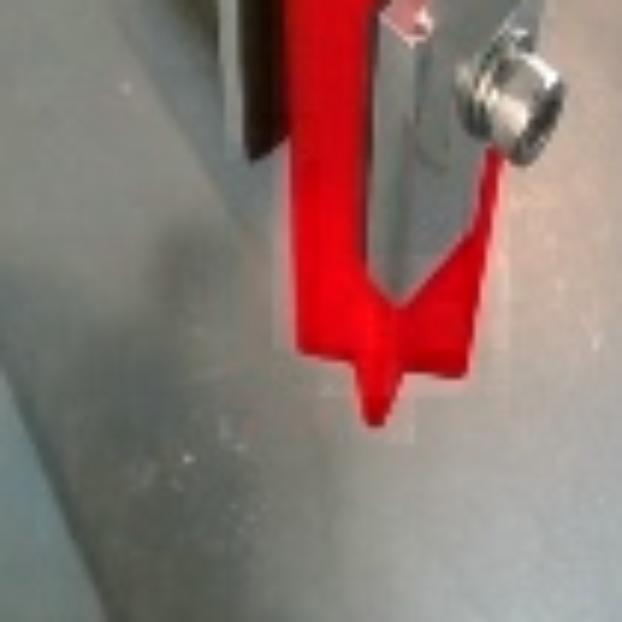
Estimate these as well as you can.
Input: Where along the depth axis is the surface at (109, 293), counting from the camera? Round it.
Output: That's 33 centimetres.
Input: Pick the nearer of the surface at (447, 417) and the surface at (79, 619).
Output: The surface at (79, 619) is closest.
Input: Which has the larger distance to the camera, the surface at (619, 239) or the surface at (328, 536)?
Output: the surface at (619, 239)
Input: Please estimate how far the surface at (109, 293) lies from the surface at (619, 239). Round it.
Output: It's about 18 centimetres.
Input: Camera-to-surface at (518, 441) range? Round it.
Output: About 29 centimetres from the camera.
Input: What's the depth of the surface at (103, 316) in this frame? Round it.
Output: The camera is 32 centimetres from the surface at (103, 316).
